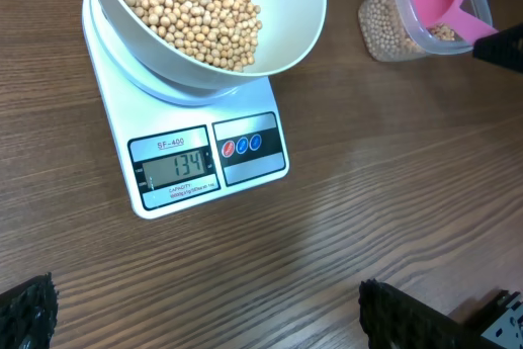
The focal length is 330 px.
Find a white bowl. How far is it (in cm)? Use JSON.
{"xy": [292, 16], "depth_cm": 25.8}
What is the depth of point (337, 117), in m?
0.37
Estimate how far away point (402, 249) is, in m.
0.38
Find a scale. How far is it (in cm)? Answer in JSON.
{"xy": [200, 140], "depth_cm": 27.0}
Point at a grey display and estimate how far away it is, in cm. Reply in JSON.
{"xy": [176, 168], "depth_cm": 26.0}
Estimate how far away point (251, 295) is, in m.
0.29
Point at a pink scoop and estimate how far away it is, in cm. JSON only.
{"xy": [454, 17], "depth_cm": 33.4}
